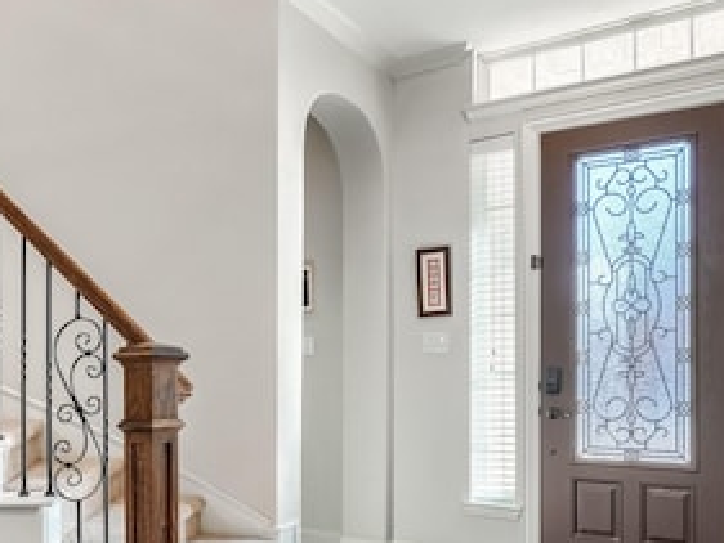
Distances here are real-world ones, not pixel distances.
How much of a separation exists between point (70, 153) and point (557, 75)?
2510 mm

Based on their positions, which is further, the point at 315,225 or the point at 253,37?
the point at 315,225

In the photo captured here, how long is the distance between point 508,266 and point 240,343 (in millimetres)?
1491

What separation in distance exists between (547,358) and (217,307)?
1.66m

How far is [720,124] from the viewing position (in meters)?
3.62

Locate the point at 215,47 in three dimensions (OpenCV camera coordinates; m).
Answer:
(-0.69, -1.02, 3.59)

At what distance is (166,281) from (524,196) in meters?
1.86

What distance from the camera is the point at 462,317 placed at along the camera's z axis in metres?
4.06

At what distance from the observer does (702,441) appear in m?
3.48

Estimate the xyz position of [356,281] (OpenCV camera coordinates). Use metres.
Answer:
(-0.04, 0.07, 4.28)

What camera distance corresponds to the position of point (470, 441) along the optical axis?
156 inches

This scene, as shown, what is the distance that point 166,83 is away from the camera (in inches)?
144

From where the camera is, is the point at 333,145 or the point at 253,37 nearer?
the point at 253,37

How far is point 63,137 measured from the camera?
380cm

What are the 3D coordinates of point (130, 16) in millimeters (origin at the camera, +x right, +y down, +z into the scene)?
(-1131, -1210, 3734)

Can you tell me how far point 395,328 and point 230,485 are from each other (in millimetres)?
1361

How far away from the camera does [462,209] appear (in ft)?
13.6

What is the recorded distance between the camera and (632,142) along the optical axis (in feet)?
12.5

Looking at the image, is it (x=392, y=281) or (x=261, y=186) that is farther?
(x=392, y=281)

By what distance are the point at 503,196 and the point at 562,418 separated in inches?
46.6

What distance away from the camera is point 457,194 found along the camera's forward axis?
416 centimetres
